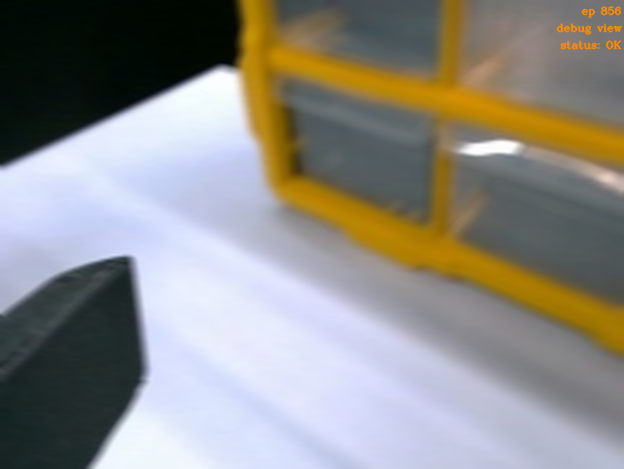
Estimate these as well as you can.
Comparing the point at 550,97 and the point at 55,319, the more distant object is the point at 550,97.
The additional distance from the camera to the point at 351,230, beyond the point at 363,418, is 3.8 in.
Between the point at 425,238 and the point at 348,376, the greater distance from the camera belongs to the point at 425,238.
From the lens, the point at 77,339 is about 3.0 in away.
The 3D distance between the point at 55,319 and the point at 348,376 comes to 8.8 in.
